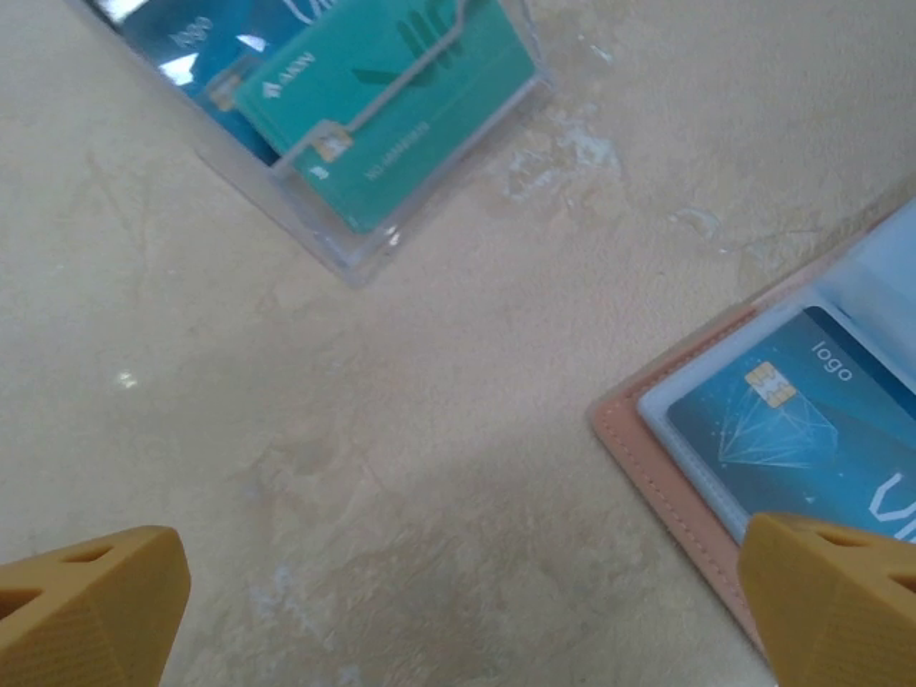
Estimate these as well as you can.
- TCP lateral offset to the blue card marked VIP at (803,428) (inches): 3 to the right
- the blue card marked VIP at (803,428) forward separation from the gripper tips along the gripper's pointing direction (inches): 2
